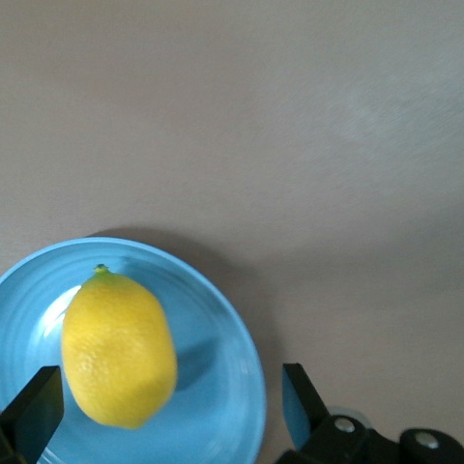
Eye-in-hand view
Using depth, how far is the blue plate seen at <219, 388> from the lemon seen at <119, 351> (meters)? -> Looks like 0.074 meters.
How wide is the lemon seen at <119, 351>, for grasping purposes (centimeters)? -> Best guess: 5.9 centimeters.
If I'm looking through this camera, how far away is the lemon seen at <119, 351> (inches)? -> Maybe 7.4 inches.
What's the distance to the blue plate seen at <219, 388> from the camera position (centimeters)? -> Approximately 22.7 centimeters.
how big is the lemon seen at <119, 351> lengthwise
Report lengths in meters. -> Best guess, 0.091 meters.
